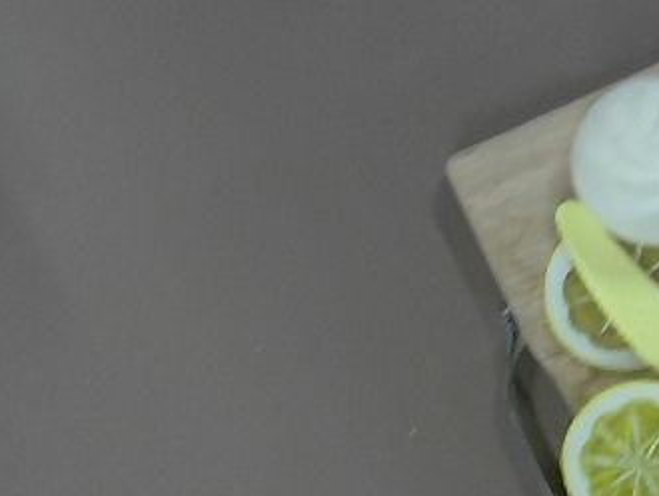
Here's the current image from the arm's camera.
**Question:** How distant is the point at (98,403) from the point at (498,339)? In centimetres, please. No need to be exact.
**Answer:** 16 centimetres

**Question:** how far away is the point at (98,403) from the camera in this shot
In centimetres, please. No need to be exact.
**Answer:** 38 centimetres

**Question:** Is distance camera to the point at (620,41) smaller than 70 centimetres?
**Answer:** Yes

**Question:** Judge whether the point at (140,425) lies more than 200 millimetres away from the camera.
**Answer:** Yes

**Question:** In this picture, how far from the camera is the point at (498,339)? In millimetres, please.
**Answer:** 362 millimetres

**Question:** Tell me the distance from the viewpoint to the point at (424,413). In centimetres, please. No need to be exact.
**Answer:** 36 centimetres

